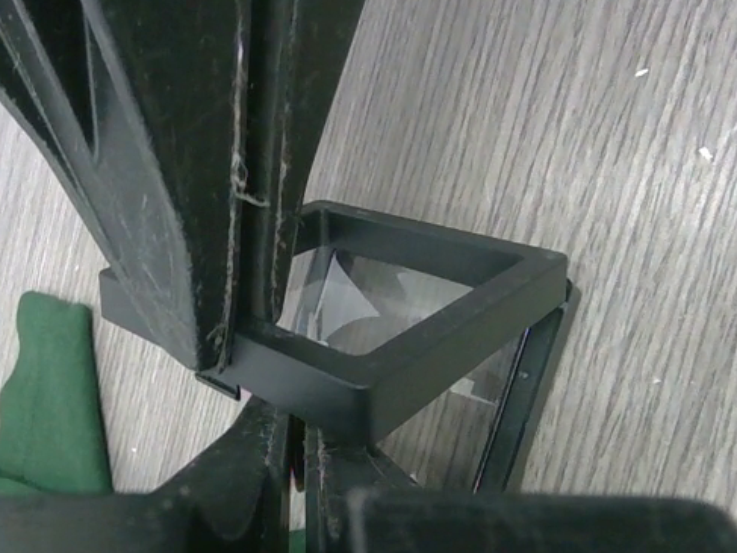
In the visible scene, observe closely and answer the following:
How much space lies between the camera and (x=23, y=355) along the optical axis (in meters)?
0.25

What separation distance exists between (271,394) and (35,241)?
8.14 inches

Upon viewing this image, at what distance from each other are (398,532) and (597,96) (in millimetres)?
145

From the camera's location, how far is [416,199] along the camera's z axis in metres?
0.18

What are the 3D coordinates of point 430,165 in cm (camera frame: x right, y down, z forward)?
(1.6, -2.9, 17.6)

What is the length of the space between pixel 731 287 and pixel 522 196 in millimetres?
48

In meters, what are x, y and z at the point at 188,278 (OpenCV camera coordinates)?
(-0.026, 0.000, 0.092)

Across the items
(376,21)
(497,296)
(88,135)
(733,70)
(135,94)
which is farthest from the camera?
(376,21)

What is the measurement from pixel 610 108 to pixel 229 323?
104 millimetres

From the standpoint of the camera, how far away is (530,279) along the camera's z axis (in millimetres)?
126

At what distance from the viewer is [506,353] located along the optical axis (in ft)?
0.52

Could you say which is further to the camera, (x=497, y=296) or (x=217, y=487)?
(x=497, y=296)

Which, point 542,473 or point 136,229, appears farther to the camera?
point 542,473

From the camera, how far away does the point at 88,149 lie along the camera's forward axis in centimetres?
9.3

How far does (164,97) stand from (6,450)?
0.23 m

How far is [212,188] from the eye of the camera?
3.34 inches

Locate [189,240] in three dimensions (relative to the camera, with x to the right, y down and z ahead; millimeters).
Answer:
(-24, -5, 87)

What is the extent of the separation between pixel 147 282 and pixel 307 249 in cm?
6.8

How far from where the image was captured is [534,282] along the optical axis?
0.13m

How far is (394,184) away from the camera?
7.14 inches

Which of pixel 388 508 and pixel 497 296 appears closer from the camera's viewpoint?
pixel 388 508

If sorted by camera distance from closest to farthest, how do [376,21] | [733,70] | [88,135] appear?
1. [88,135]
2. [733,70]
3. [376,21]

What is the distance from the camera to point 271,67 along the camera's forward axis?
0.275ft
